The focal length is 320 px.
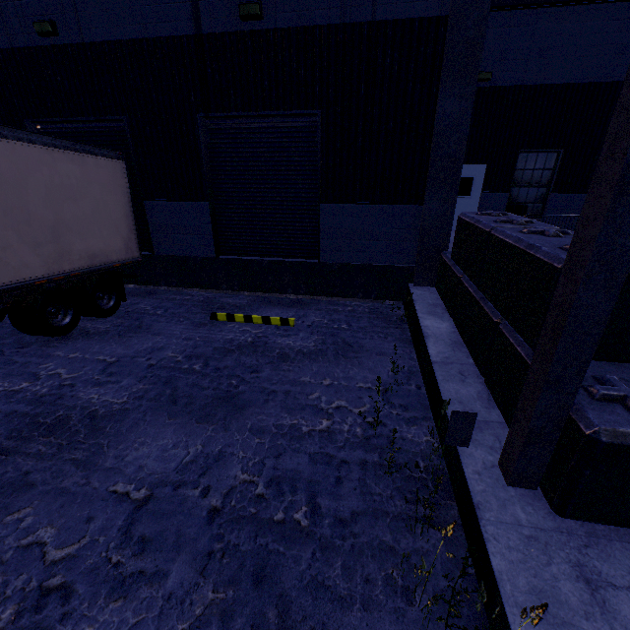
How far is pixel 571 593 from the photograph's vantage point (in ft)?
7.22

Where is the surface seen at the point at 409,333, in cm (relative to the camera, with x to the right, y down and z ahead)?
(220, 43, 738)

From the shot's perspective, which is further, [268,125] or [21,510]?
[268,125]

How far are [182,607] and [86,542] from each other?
1159 mm

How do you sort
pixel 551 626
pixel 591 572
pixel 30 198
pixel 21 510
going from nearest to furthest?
pixel 551 626 → pixel 591 572 → pixel 21 510 → pixel 30 198

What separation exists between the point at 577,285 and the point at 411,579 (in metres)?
2.62

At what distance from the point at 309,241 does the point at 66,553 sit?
7417 millimetres

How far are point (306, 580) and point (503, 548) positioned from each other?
159cm

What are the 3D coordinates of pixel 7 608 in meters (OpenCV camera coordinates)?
(-2.33, 2.23, 2.39)

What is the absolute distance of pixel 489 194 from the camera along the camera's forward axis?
490 inches

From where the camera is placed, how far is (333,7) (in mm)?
6379

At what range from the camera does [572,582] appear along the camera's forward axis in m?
2.26

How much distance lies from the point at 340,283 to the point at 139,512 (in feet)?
22.0

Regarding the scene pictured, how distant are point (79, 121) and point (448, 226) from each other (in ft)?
32.5

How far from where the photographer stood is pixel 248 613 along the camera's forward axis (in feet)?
7.79

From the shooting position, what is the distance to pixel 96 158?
7.42 metres

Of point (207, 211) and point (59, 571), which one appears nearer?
point (59, 571)

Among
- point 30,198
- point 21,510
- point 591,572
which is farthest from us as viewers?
point 30,198

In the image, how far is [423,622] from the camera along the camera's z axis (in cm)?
234

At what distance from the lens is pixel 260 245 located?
29.1ft

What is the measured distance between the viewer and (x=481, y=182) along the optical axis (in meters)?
12.4

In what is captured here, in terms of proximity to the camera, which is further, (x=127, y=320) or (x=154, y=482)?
(x=127, y=320)

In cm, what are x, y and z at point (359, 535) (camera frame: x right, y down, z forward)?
(42, 205, 294)
